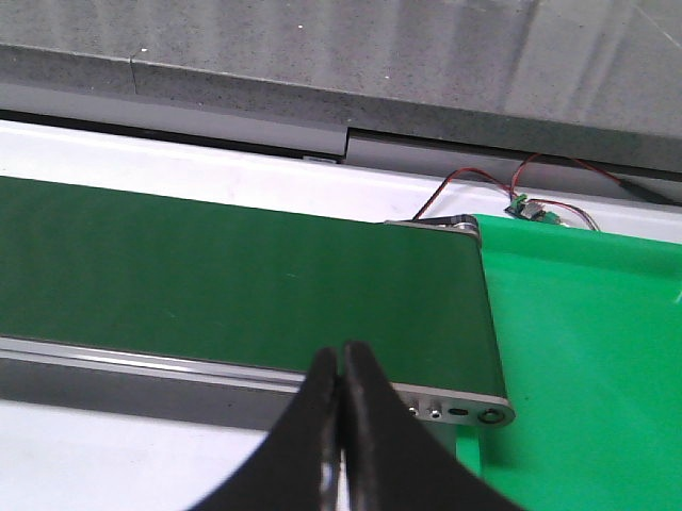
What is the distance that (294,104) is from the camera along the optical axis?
20.72 inches

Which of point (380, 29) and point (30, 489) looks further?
point (380, 29)

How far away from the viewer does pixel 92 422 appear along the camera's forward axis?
13.42 inches

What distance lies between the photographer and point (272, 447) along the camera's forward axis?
75 millimetres

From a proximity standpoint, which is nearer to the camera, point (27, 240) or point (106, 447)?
point (106, 447)

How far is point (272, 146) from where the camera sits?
1.901 ft

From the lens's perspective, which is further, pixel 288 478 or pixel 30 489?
pixel 30 489

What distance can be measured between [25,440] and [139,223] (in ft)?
0.51

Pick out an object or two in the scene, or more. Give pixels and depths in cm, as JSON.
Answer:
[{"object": "bright green tray", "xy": [586, 342], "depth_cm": 42.2}, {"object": "green conveyor belt", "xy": [214, 277], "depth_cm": 35.3}]

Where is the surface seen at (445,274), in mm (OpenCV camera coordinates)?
(73, 21, 376)

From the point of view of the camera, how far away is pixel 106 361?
306 mm

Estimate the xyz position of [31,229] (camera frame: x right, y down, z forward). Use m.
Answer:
(-0.218, -0.010, 0.366)

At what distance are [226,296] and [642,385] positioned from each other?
12.33 inches

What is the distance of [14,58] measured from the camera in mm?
519

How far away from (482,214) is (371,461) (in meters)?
0.44

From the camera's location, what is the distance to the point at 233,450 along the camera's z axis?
336 mm

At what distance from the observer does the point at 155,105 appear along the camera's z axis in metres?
0.55

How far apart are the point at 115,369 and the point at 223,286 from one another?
3.17 inches
